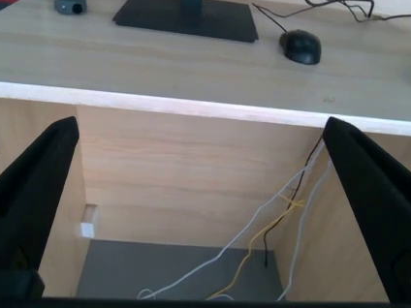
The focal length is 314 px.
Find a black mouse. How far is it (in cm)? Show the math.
Location: (300, 46)
Endpoints: (281, 46), (320, 46)
Size in the image = 320 − 281 = 39 px
Real size ≈ 5.1 cm
Depth = focal length × real size / size in the image = 314 × 5.1 / 39 = 41.1 cm
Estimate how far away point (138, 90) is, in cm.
32.5
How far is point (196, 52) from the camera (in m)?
0.396
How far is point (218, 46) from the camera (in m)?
0.430
